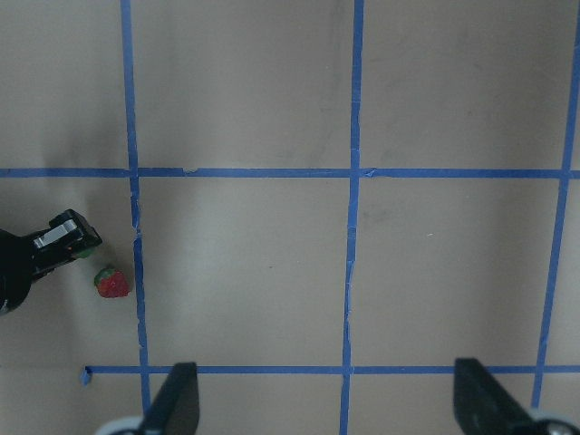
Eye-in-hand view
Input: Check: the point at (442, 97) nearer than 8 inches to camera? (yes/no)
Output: No.
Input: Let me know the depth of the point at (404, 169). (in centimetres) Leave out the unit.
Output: 46.7
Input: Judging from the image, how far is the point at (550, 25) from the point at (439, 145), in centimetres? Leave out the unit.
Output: 16.7
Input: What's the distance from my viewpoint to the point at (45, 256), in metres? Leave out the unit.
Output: 0.373
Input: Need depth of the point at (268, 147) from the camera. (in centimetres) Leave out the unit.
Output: 46.1
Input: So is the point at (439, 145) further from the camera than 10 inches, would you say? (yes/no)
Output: Yes.
